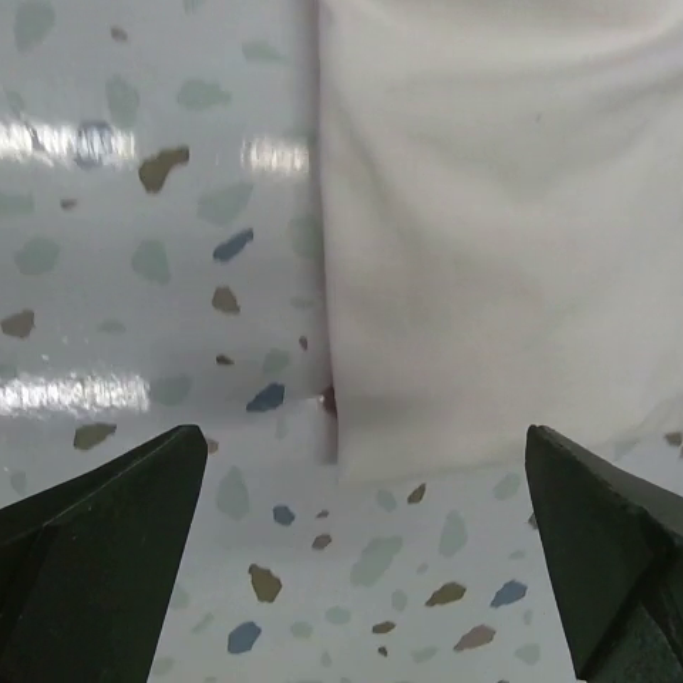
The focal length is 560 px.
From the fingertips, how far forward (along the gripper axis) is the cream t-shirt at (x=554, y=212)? Close to 4.3 in.
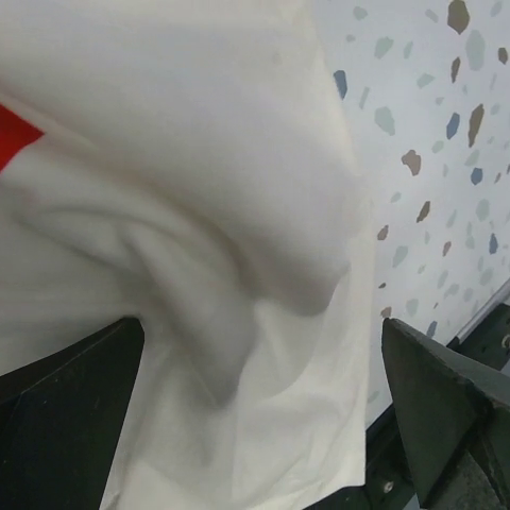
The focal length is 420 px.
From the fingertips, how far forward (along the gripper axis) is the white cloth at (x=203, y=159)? Close to 1.5 in.
